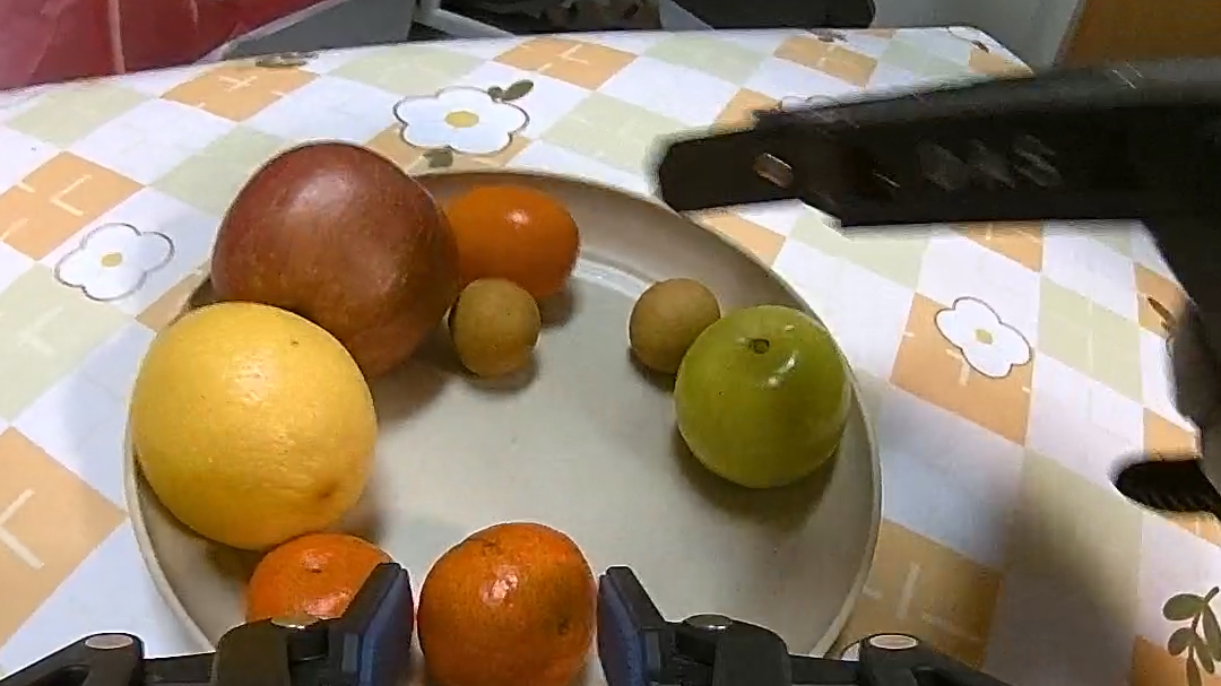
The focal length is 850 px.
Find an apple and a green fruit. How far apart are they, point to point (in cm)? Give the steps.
Apple: pixel (330, 235), depth ≈ 20.3 cm
Green fruit: pixel (763, 383), depth ≈ 20.3 cm
Offset across the image ≈ 11.3 cm
Depth offset = 20.3 − 20.3 = 0.0 cm
Distance = √(offset across the image² + depth offset²) = √(11.3² + 0.0²) = 11.3 cm
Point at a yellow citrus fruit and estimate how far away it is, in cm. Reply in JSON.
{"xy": [254, 419], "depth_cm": 17.1}
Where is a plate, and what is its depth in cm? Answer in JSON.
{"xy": [574, 444], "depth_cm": 23.2}
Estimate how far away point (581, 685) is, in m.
0.185
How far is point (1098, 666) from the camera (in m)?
0.194
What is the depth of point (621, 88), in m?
0.375
